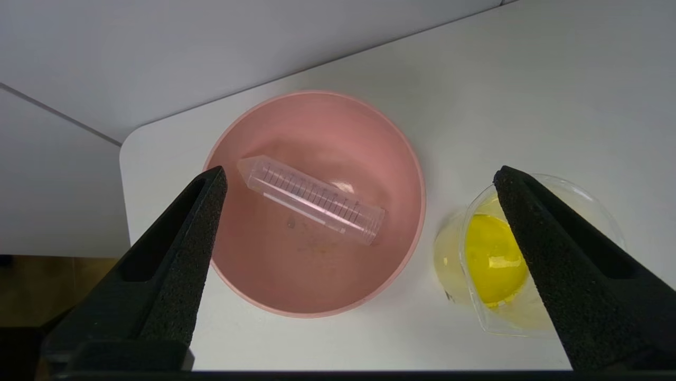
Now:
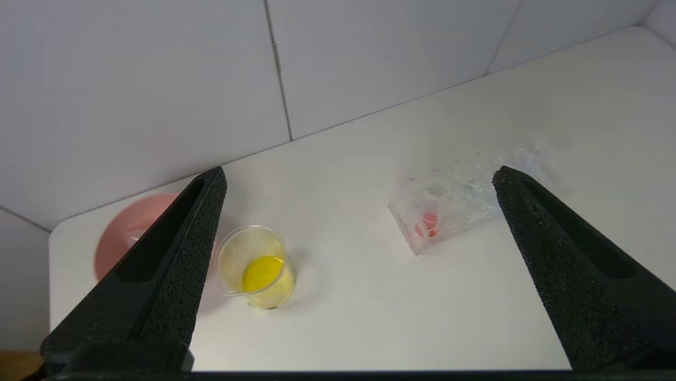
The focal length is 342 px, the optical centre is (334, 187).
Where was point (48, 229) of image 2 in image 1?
[117, 141]
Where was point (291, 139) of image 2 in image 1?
[501, 4]
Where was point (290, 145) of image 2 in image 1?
[495, 13]
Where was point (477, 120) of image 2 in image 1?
out of view
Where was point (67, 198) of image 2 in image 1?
[139, 92]
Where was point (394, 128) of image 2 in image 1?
out of view
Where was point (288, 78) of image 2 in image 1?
out of view
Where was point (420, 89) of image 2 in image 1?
out of view
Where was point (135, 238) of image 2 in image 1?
[256, 170]
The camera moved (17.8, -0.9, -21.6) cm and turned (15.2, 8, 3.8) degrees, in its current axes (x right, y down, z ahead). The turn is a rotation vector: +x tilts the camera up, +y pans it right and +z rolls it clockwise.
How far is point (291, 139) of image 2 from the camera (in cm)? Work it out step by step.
In image 1: (501, 4)
Lens distortion: small
Without the rotation = (501, 4) rotated by (-15.2, -8, -3.8) degrees = (425, 107)
Parallax in x = 425 - 291 = 134 px
Pixels from centre = 425 - 334 = 91 px
Depth = (focal length * move right - pixels from centre * move ahead) / parallax = (342 * 17.8 - 91 * (-21.6)) / 134 = (6087.6 - (-1965.6)) / 134 = 8053.2 / 134 = 60.1 cm
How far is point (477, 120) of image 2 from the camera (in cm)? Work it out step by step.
In image 1: out of view, so can't triangulate
Estimated depth ≈ 62.0 cm
